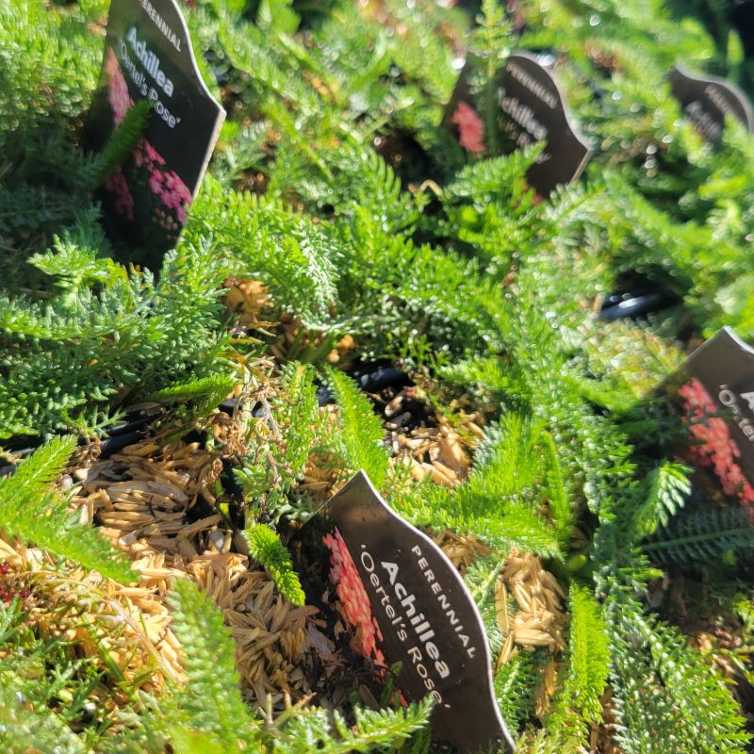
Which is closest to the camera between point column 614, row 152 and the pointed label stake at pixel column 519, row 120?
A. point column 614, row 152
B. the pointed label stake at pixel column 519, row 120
B
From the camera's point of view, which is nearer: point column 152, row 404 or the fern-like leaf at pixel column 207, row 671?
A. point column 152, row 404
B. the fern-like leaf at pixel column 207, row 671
B
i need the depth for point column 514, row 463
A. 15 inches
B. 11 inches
B
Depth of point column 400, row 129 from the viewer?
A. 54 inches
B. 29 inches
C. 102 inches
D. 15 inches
D
